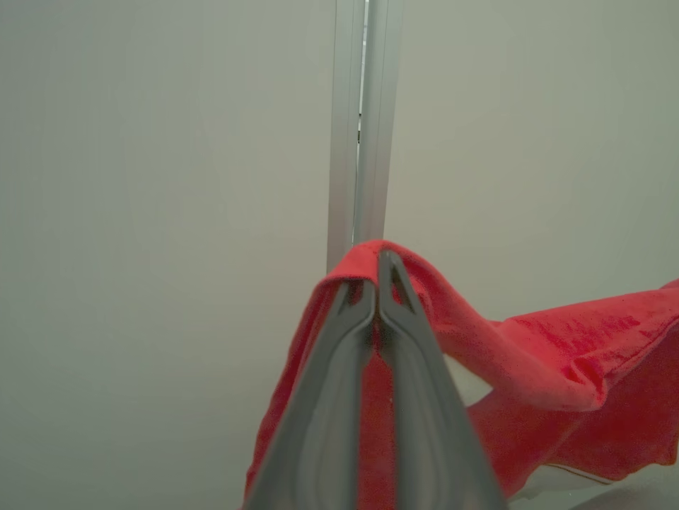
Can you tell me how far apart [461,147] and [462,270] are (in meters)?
0.162

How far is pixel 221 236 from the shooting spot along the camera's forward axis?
1.190 feet

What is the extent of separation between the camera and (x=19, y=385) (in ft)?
1.187

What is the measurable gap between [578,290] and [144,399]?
62.5 centimetres

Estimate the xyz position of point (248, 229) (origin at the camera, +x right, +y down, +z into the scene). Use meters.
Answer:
(-0.094, -0.028, 0.366)

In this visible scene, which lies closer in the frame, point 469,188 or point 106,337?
point 106,337

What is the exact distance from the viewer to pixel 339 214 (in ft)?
1.266

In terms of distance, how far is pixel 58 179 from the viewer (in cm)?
34.8

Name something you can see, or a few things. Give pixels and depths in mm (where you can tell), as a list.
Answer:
- aluminium post [361,127]: 376 mm
- garment [562,354]

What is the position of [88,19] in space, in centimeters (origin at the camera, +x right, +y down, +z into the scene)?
(-23.4, -22.0, 31.6)

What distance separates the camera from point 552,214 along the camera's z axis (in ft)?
1.541

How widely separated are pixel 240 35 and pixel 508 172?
354 mm

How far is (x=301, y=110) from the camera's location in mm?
355

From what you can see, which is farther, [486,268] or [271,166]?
[486,268]

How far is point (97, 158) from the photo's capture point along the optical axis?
1.136ft

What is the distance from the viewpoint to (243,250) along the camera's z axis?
1.221ft

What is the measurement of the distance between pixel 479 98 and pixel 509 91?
4.4 centimetres
